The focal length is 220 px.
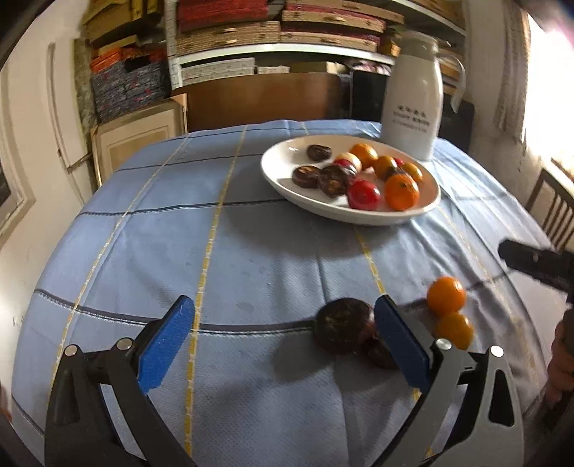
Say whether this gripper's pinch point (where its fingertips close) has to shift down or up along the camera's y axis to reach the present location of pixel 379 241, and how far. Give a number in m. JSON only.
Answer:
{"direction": "up", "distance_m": 0.030}

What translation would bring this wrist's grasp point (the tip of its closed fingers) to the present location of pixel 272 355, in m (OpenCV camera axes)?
(-0.008, 0.049, 0.010)

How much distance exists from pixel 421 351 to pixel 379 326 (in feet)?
0.127

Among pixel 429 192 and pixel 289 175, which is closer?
pixel 429 192

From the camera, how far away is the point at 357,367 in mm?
129

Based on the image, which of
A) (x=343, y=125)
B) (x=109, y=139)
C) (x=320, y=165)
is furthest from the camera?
(x=109, y=139)

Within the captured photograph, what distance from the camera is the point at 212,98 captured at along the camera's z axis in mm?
941

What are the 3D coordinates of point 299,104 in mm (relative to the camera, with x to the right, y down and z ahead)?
(82, -697, 1015)

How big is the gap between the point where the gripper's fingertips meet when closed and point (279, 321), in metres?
0.043

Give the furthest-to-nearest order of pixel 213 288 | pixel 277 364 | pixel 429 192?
pixel 429 192 → pixel 213 288 → pixel 277 364

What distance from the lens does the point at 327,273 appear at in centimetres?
19.3

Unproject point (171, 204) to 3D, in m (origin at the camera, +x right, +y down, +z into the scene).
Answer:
(-0.159, -0.046, 0.283)

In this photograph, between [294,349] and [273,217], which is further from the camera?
[273,217]

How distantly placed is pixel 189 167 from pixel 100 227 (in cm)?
19.7

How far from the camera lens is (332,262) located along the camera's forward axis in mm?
203

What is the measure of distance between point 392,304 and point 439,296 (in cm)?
9.0

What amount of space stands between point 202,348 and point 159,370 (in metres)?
0.081

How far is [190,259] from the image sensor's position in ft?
0.683

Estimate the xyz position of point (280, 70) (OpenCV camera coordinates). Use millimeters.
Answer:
(-16, -887, 941)

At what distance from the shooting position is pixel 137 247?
0.221 metres

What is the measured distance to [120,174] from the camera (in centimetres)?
37.7

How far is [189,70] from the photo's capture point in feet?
2.794

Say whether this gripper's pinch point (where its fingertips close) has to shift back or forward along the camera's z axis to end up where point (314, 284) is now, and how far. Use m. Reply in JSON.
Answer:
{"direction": "forward", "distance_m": 0.055}

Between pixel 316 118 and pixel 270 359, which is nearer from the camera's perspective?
pixel 270 359

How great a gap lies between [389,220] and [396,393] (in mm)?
159

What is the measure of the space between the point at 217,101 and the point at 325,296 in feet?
3.761

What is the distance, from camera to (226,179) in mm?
327
